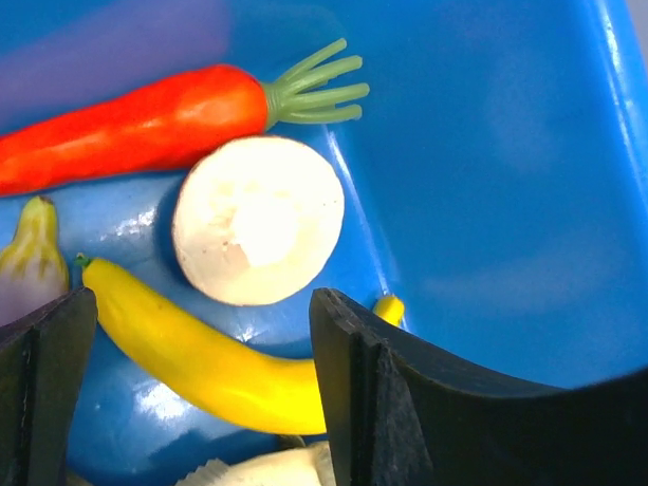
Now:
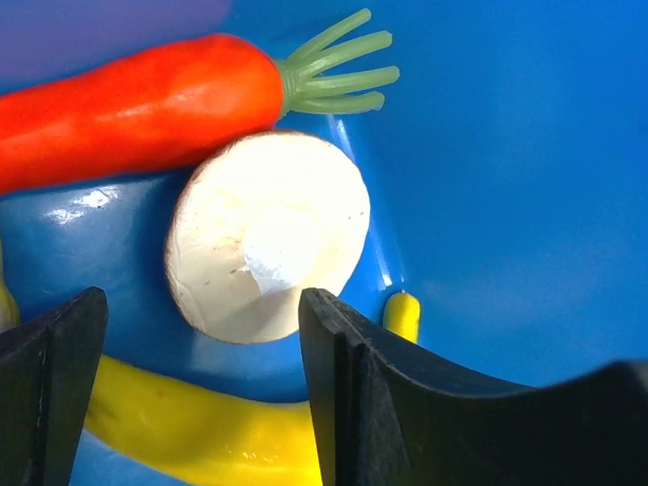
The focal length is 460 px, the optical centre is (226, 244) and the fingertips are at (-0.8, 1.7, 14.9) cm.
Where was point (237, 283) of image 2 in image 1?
[229, 253]
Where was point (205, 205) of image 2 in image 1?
[201, 191]
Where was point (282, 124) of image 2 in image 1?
[272, 131]
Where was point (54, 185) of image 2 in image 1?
[95, 178]
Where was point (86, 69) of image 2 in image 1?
[120, 94]
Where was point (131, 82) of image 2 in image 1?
[149, 102]
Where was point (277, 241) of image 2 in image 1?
[262, 221]
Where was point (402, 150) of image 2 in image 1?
[382, 152]
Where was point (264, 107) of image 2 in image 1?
[251, 118]
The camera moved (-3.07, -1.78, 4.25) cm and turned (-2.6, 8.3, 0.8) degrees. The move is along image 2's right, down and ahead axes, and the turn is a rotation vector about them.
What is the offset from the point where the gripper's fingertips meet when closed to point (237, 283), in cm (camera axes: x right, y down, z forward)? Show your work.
In image 1: (229, 253)
Lens distortion: small
Corrected for the turn = (229, 253) rotated by (2.6, -8.3, -0.8) degrees = (162, 232)
Disparity in x = 162 - 237 = -75 px
Pixels from centre = 162 - 226 = -64 px
Depth = (focal length · move right - pixels from centre · move ahead) / disparity = (460 · (-3.07) - (-64) · 4.25) / (-75) = (-1412.2 - (-272)) / (-75) = -1140.2 / (-75) = 15.2 cm
Right of the camera = (x - centre x) · depth / focal length = (237 - 226) · 15.2 / 460 = 0.4 cm
Down from the camera = (y - centre y) · depth / focal length = (283 - 244) · 15.2 / 460 = 1.3 cm
Offset = (right, down, depth) - fingertips = (0.4, 1.3, 15.2) - (-0.8, 1.7, 14.9) = (1.2, -0.4, 0.3) cm
Between the fingers? yes
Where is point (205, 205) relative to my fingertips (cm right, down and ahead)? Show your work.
In image 1: (201, 191)
Lens distortion: small
Corrected for the turn = (201, 191) rotated by (2.6, -8.3, -0.8) degrees = (132, 169)
Disparity in x = 132 - 205 = -73 px
Pixels from centre = 132 - 226 = -94 px
Depth = (focal length · move right - pixels from centre · move ahead) / disparity = (460 · (-3.07) - (-94) · 4.25) / (-73) = (-1412.2 - (-399.5)) / (-73) = -1012.7 / (-73) = 13.9 cm
Right of the camera = (x - centre x) · depth / focal length = (205 - 226) · 13.9 / 460 = -0.6 cm
Down from the camera = (y - centre y) · depth / focal length = (205 - 244) · 13.9 / 460 = -1.2 cm
Offset = (right, down, depth) - fingertips = (-0.6, -1.2, 13.9) - (-0.8, 1.7, 14.9) = (0.2, -2.9, -1.0) cm
Between the fingers? no
